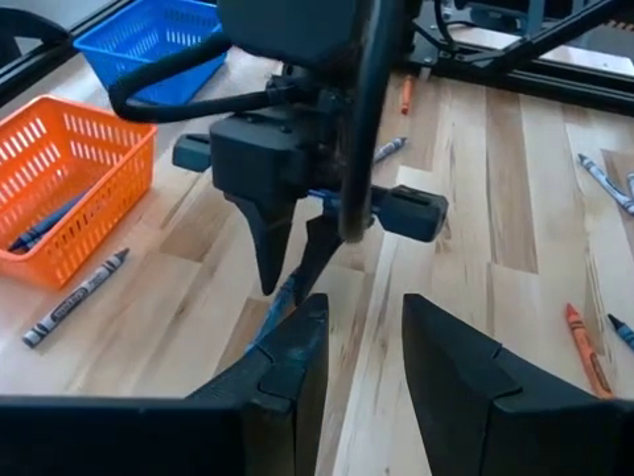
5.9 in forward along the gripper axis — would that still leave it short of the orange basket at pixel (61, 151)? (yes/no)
yes
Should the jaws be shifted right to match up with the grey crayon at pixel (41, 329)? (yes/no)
no
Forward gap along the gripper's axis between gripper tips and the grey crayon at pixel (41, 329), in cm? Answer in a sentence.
The fingertips would come level with the grey crayon at pixel (41, 329) after a forward move of 14.5 cm.
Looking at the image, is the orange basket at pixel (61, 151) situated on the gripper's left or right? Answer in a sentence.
To bring the tool in line with the orange basket at pixel (61, 151), nudge it left.
